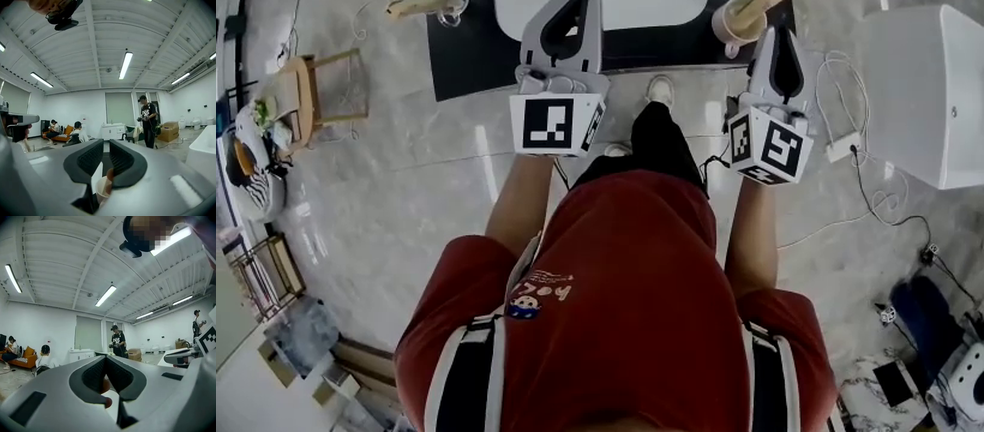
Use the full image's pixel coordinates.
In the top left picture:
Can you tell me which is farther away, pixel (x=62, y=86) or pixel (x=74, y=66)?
pixel (x=62, y=86)
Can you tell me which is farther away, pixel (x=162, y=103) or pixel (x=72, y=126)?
pixel (x=162, y=103)
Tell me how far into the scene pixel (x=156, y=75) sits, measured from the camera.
about 8.0 feet
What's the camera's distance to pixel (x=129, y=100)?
about 11.3 feet
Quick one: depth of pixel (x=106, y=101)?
about 10.9 feet
